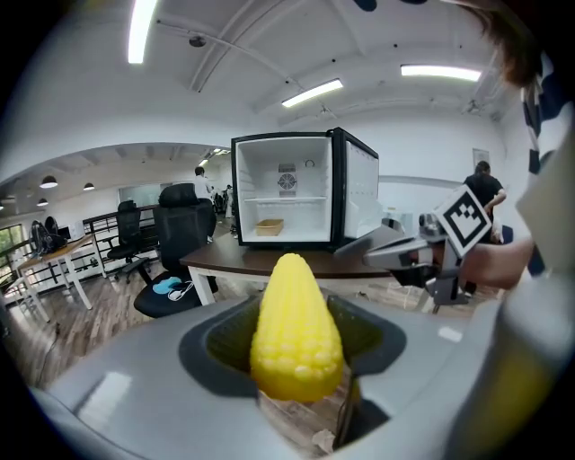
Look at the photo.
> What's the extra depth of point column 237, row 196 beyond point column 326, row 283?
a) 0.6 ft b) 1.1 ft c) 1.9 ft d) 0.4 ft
d
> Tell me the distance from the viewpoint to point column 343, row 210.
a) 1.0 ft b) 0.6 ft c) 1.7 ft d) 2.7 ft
c
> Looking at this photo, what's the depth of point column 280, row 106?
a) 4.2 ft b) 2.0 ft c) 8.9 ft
c
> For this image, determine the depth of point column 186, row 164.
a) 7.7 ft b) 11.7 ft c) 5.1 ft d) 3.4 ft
b
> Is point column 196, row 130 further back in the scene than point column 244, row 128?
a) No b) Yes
a
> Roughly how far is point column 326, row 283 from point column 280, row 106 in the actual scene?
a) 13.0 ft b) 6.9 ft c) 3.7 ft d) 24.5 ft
a
